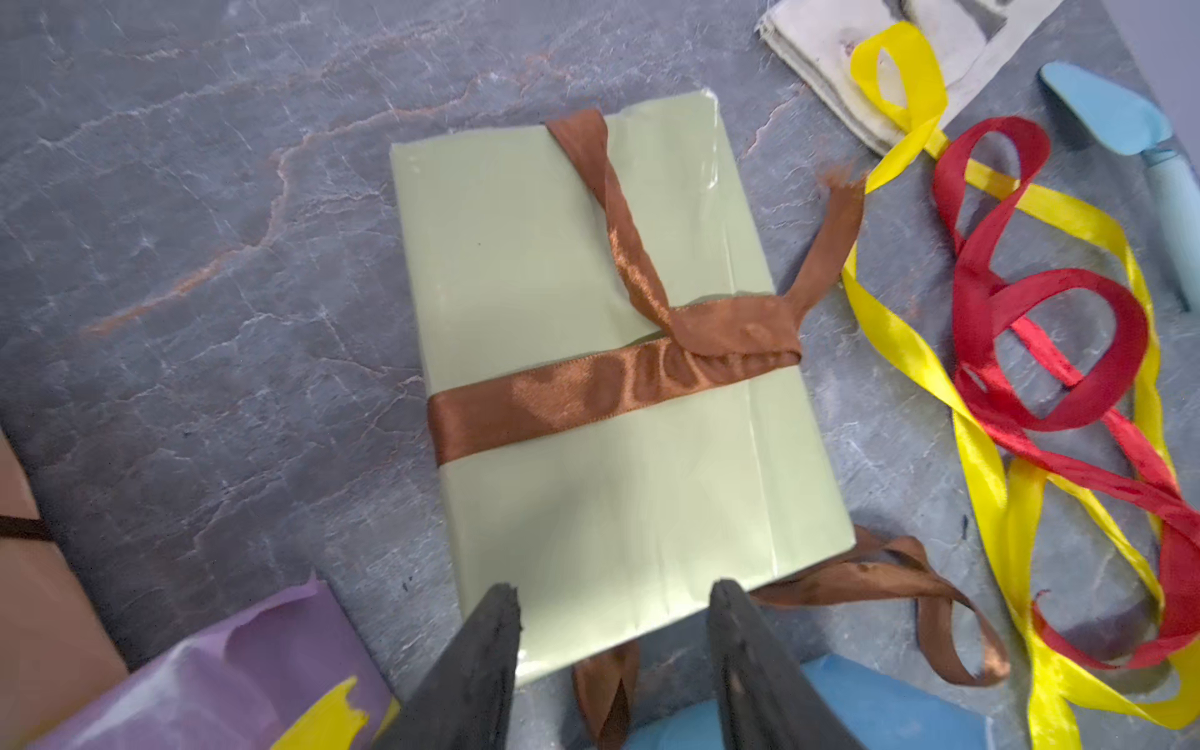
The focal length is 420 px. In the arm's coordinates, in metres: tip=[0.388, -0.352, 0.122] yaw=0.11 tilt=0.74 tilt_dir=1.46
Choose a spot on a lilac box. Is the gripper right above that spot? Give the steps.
Lilac box: at (227, 663)
Where the gripper would land: (581, 573)
Error right in the picture ≈ -0.089 m
Error up in the picture ≈ -0.013 m
Picture right, in the arm's axes = (cos(yaw), sin(yaw)) = (cos(0.11), sin(0.11)) = (0.994, 0.110)
Picture up, in the arm's axes = (-sin(yaw), cos(yaw)) = (-0.110, 0.994)
Move = error right × picture right + error up × picture up = -0.089 × (0.994, 0.110) + (-0.013) × (-0.110, 0.994) = (-0.087, -0.023) m
Target = tip + move = (0.388, -0.352) + (-0.087, -0.023) = (0.301, -0.375) m
Length of the move = √((-0.087)² + (-0.023)²) = 0.090 m
Lined up (within 0.02 m)? 0.090 ≥ 0.02, so no
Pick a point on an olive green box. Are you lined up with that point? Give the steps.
Olive green box: at (585, 260)
Where the gripper would land: (581, 573)
Error right in the picture ≈ 0.000 m
Error up in the picture ≈ 0.099 m
Picture right, in the arm's axes = (cos(yaw), sin(yaw)) = (cos(0.11), sin(0.11)) = (0.994, 0.110)
Picture up, in the arm's axes = (-sin(yaw), cos(yaw)) = (-0.110, 0.994)
Move = error right × picture right + error up × picture up = 0.000 × (0.994, 0.110) + 0.099 × (-0.110, 0.994) = (-0.011, 0.098) m
Target = tip + move = (0.388, -0.352) + (-0.011, 0.098) = (0.377, -0.254) m
Length of the move = √((-0.011)² + 0.098²) = 0.099 m
Lined up (within 0.02 m)? 0.099 ≥ 0.02, so no
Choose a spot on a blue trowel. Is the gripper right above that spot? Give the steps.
Blue trowel: at (1103, 110)
Where the gripper would land: (581, 573)
Error right in the picture ≈ 0.363 m
Error up in the picture ≈ 0.256 m
Picture right, in the arm's axes = (cos(yaw), sin(yaw)) = (cos(0.11), sin(0.11)) = (0.994, 0.110)
Picture up, in the arm's axes = (-sin(yaw), cos(yaw)) = (-0.110, 0.994)
Move = error right × picture right + error up × picture up = 0.363 × (0.994, 0.110) + 0.256 × (-0.110, 0.994) = (0.333, 0.294) m
Target = tip + move = (0.388, -0.352) + (0.333, 0.294) = (0.721, -0.058) m
Length of the move = √(0.333² + 0.294²) = 0.444 m
Lined up (within 0.02 m)? 0.444 ≥ 0.02, so no
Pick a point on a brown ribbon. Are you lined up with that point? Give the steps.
Brown ribbon: at (604, 390)
Where the gripper would land: (581, 573)
Error right in the picture ≈ 0.007 m
Error up in the picture ≈ 0.055 m
Picture right, in the arm's axes = (cos(yaw), sin(yaw)) = (cos(0.11), sin(0.11)) = (0.994, 0.110)
Picture up, in the arm's axes = (-sin(yaw), cos(yaw)) = (-0.110, 0.994)
Move = error right × picture right + error up × picture up = 0.007 × (0.994, 0.110) + 0.055 × (-0.110, 0.994) = (0.001, 0.055) m
Target = tip + move = (0.388, -0.352) + (0.001, 0.055) = (0.389, -0.297) m
Length of the move = √(0.001² + 0.055²) = 0.055 m
Lined up (within 0.02 m)? 0.055 ≥ 0.02, so no
